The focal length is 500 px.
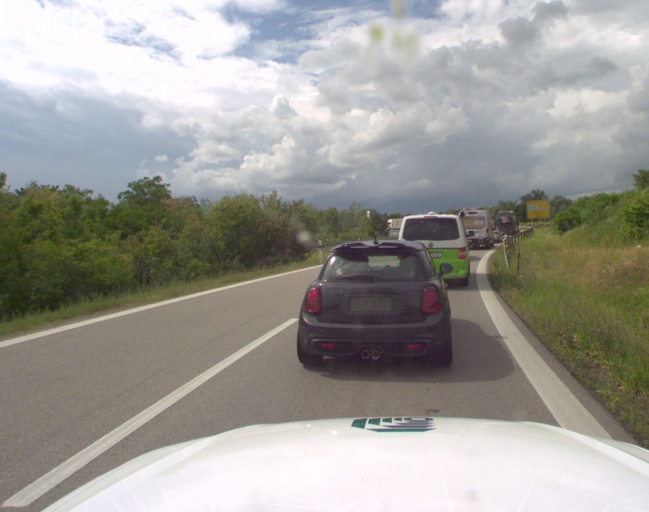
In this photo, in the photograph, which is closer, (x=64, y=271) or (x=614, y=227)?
(x=64, y=271)

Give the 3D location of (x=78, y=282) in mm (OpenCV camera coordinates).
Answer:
(-7868, 794, 17594)

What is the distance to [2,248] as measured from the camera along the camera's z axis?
16.8 metres

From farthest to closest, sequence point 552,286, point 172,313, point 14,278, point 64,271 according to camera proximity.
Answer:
point 64,271 → point 14,278 → point 552,286 → point 172,313

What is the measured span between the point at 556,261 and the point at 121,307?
52.4 ft

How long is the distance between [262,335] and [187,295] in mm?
5963

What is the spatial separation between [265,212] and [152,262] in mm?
12201

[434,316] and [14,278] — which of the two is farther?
[14,278]

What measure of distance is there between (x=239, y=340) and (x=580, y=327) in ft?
16.7

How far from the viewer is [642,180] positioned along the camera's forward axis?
222 feet

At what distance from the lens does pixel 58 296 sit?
16373 millimetres

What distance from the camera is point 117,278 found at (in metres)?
19.0

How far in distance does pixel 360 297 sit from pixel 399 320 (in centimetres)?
48

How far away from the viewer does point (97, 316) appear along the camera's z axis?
33.9 ft

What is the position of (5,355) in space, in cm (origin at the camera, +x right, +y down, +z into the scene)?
(-404, 125, 713)

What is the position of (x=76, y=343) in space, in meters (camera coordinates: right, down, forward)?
(-3.44, 1.20, 7.69)

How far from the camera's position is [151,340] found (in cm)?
759

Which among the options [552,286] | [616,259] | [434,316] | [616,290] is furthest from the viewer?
[616,259]

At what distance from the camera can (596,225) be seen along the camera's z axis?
34.1 metres

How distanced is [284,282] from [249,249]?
1671cm

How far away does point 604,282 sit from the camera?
12769mm

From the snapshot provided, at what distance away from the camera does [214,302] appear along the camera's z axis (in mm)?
11513

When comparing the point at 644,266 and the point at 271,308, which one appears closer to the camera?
the point at 271,308
